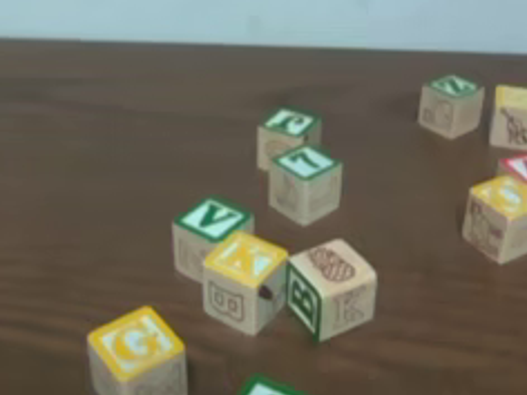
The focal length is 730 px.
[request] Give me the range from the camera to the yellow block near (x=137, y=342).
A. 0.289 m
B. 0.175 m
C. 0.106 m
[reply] A
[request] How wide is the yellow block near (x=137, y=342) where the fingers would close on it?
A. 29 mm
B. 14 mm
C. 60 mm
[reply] A
